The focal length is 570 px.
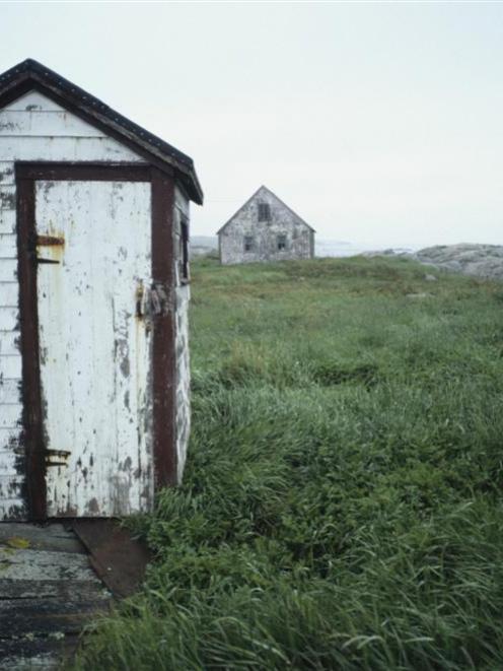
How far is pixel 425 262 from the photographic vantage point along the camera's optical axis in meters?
45.2

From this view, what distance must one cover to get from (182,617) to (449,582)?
1502 mm

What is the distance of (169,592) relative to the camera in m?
3.44

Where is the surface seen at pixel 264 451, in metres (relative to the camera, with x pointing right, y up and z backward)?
(0.12, -1.06, -5.23)

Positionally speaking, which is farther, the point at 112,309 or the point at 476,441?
the point at 476,441

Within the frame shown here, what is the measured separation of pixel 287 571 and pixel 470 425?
268 centimetres

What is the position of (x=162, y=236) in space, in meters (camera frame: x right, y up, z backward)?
(-0.67, 0.75, -4.33)

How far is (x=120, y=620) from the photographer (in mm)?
3020

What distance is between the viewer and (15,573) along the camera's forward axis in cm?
372

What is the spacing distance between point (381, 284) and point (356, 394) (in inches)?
665

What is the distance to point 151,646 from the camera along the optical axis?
272cm

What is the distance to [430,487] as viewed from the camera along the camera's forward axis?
14.9 ft

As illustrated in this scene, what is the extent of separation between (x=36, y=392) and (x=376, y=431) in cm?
321

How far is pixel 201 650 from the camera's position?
272 cm

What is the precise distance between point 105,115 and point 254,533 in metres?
3.21

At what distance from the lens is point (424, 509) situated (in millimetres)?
4367

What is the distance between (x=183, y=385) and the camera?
5.20 meters

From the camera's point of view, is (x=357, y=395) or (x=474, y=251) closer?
(x=357, y=395)

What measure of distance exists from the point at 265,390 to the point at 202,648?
14.4 ft

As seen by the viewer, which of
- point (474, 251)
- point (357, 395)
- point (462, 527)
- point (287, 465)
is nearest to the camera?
point (462, 527)

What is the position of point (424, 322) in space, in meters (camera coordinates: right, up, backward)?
(3.66, 0.28, -12.09)

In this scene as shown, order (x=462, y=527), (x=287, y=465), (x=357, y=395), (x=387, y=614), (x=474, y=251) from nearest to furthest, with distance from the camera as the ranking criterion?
(x=387, y=614) < (x=462, y=527) < (x=287, y=465) < (x=357, y=395) < (x=474, y=251)

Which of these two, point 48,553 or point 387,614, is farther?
point 48,553
